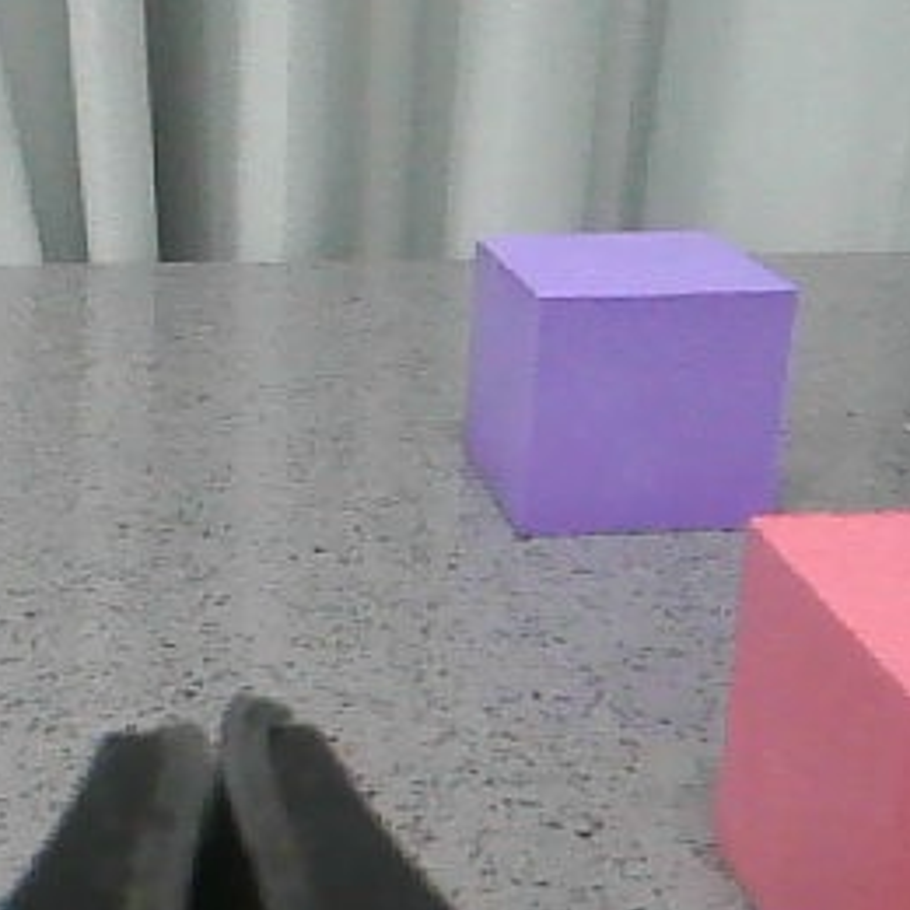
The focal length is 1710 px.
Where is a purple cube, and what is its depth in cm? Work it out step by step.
Pixel: (628, 362)
Opposite edges: (470, 383), (785, 383)
Size in pixels = 785 - 470 = 315 px
Physical size ≈ 7.9 cm
Distance from the camera = focal length * physical size / size in pixels = 1710 * 7.9 / 315 = 42.9 cm
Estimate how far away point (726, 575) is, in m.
0.389
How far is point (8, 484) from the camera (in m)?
0.444
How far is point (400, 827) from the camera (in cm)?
29.4
